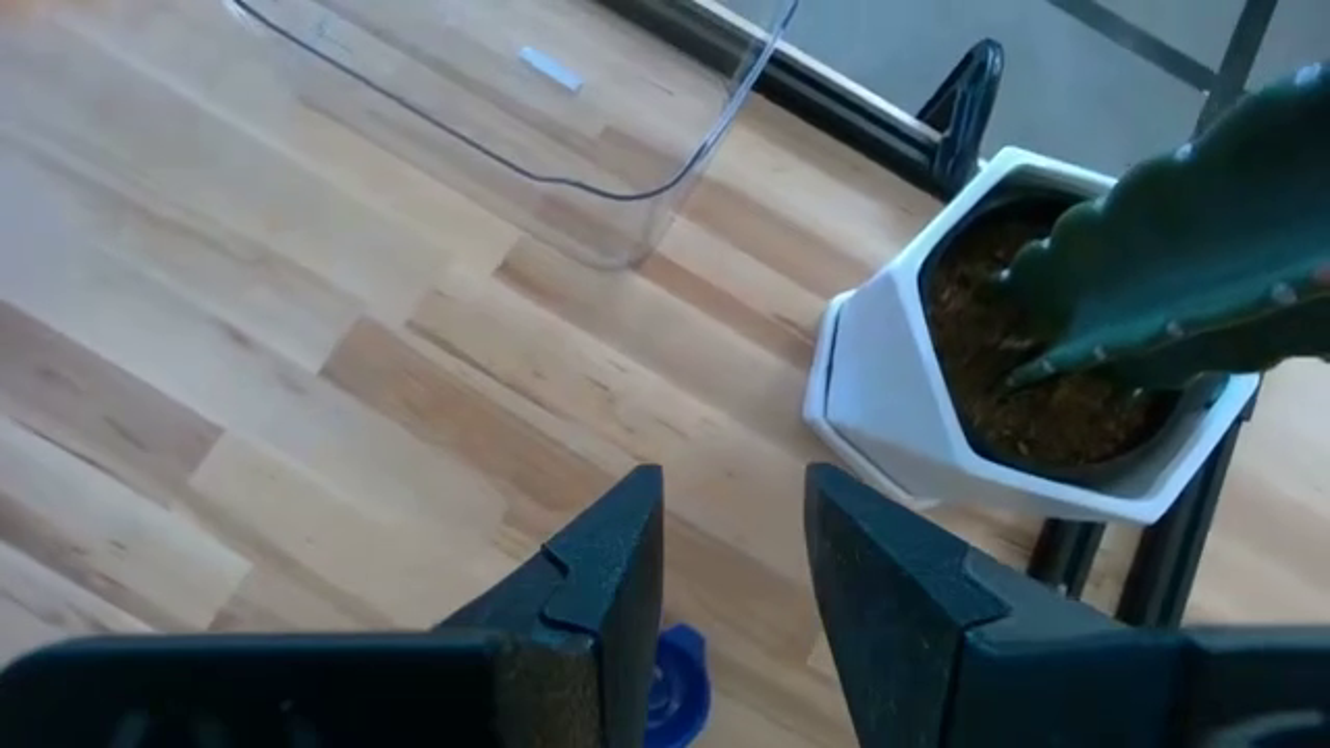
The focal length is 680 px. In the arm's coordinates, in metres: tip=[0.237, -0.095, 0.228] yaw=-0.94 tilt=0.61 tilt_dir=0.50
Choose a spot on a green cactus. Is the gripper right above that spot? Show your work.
Green cactus: at (1185, 260)
Where the gripper would land: (656, 526)
Gap right in the image ≈ 0.121 m
Gap up in the image ≈ 0.060 m
Image right, in the arm's axes = (cos(yaw), sin(yaw)) = (cos(-0.94), sin(-0.94)) = (0.590, -0.808)
Image up, in the arm's axes = (-sin(yaw), cos(yaw)) = (0.808, 0.590)
Move = gap right * image right + gap up * image up = 0.121 * (0.590, -0.808) + 0.060 * (0.808, 0.590) = (0.120, -0.062) m
New position = tip + move = (0.237, -0.095) + (0.120, -0.062) = (0.357, -0.157) m
Distance to move = sqrt(0.120^2 + (-0.062)^2) = 0.135 m
Lined up (within 0.02 m)? 0.135 >= 0.02, so no
